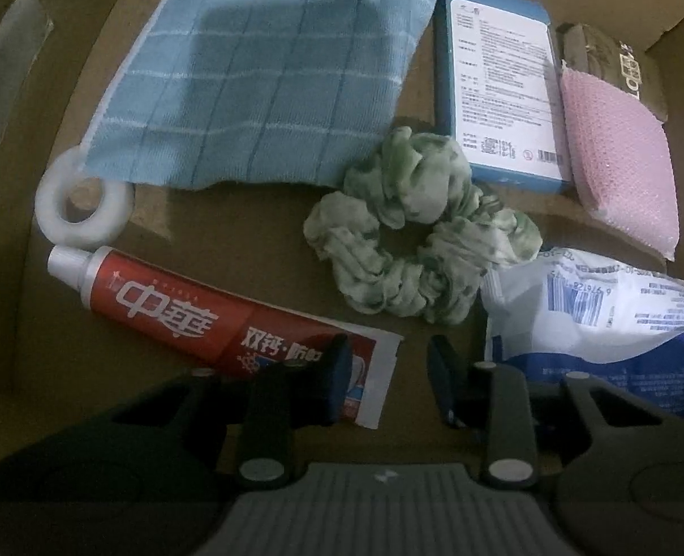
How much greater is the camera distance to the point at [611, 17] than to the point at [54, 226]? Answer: 4.6 cm
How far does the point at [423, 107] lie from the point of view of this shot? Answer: 19.4 cm
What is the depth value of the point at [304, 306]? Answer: 17.4 cm
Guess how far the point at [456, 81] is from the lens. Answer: 18.3 cm
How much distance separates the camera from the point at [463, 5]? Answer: 19.5 cm
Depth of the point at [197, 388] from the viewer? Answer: 8.6 cm
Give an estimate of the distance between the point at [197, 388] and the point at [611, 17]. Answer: 31.5 cm
